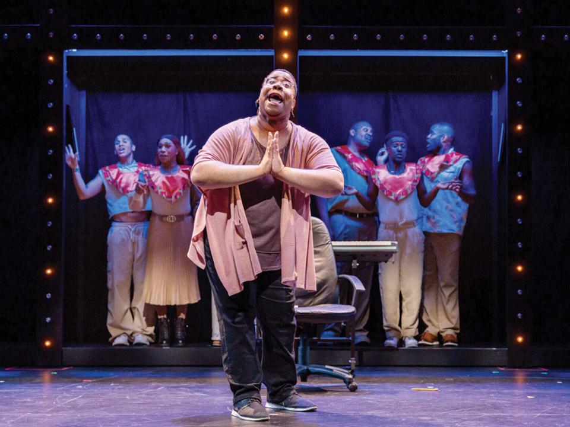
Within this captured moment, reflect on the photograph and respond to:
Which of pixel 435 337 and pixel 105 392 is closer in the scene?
pixel 105 392

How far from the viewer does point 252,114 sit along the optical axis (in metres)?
6.66

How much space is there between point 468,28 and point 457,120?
938 millimetres

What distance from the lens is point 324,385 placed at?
481cm

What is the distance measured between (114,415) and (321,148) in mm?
1616

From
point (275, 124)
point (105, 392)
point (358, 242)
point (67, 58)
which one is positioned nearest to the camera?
point (275, 124)

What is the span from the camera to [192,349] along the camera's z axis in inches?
228

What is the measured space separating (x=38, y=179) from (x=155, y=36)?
1559 mm

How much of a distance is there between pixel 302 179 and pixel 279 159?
142 millimetres

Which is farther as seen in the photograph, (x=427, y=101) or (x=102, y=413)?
(x=427, y=101)

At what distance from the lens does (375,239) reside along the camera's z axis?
249 inches

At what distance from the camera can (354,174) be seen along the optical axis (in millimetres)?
6332

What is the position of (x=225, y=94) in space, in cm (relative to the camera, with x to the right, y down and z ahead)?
(-53, -107, 667)

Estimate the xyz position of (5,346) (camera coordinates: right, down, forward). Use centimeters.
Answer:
(-220, 105, 586)

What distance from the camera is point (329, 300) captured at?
4988mm

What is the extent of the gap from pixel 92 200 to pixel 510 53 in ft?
12.1

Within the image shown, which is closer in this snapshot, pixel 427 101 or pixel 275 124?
pixel 275 124

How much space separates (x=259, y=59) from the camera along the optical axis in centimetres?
652

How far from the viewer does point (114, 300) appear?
6125mm

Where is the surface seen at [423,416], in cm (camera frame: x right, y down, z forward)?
(65, 96, 352)

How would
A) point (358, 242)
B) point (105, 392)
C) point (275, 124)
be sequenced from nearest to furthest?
point (275, 124) < point (105, 392) < point (358, 242)

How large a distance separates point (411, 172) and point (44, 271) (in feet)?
10.1

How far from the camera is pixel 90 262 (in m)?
6.51
